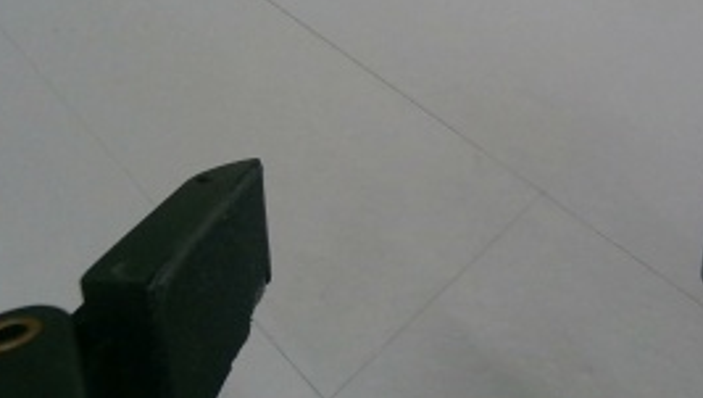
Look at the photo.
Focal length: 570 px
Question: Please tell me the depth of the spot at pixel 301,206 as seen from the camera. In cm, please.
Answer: 19.7

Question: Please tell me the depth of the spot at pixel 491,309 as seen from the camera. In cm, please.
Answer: 16.7

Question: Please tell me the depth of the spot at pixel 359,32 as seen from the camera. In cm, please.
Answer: 24.2

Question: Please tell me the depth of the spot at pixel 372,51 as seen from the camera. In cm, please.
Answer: 23.5

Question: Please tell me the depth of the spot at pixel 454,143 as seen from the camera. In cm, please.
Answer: 20.3

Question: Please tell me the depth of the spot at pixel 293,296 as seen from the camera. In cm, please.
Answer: 18.0

